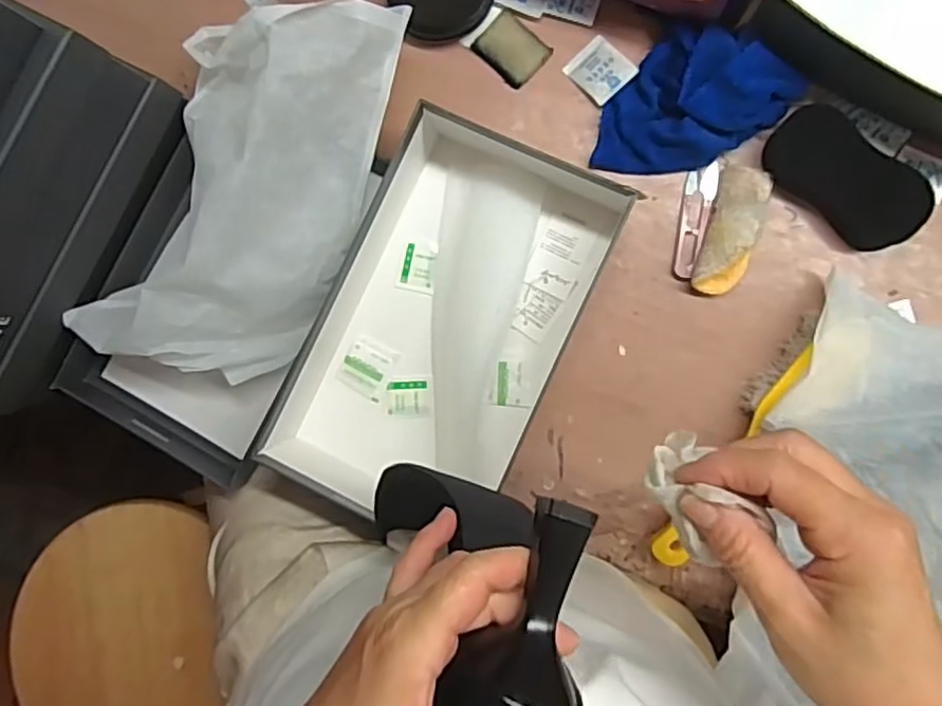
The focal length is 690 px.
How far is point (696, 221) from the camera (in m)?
0.56
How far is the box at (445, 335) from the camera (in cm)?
55.1
